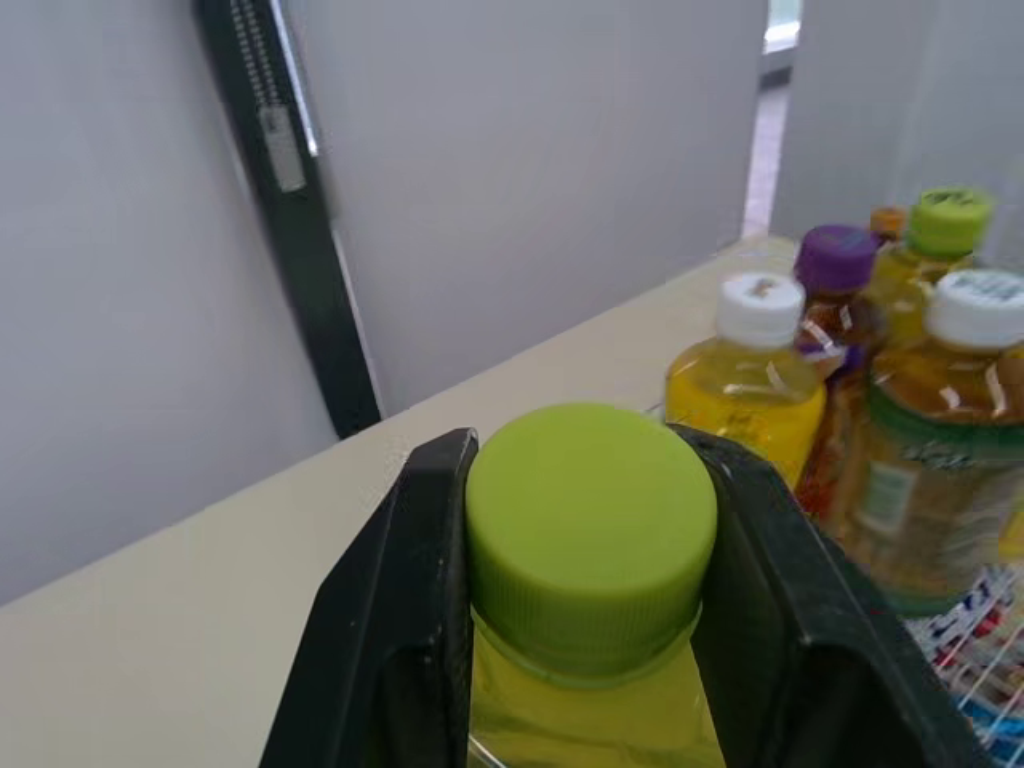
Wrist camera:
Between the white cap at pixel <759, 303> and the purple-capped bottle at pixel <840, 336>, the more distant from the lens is the purple-capped bottle.
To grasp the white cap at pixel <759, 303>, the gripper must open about 3.0 centimeters.
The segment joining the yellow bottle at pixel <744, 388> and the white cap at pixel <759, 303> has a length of 3.4 centimeters.
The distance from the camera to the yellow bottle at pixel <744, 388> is 24.4 centimeters.
